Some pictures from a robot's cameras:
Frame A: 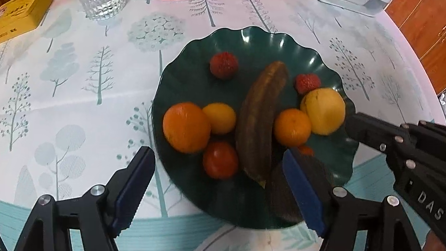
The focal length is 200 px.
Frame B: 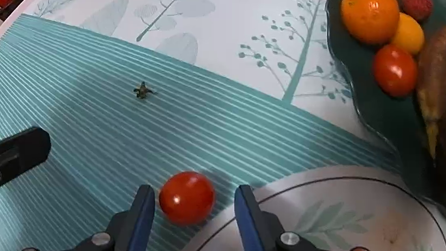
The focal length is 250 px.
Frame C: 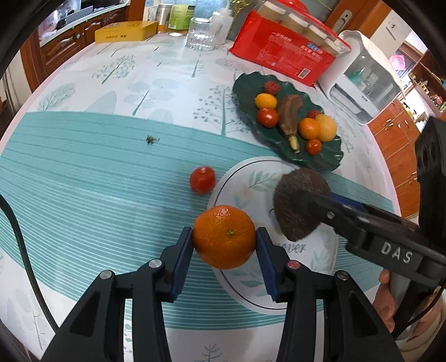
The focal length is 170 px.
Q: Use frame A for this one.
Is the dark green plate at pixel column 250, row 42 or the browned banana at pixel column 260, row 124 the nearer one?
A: browned banana
